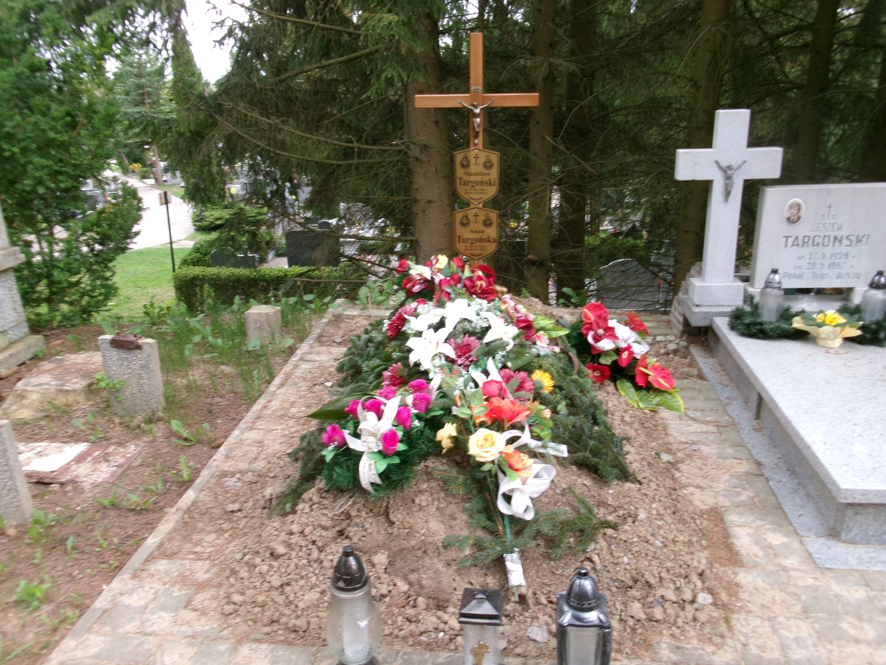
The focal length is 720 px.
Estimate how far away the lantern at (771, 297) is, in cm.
336.7
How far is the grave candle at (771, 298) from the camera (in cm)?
336.7
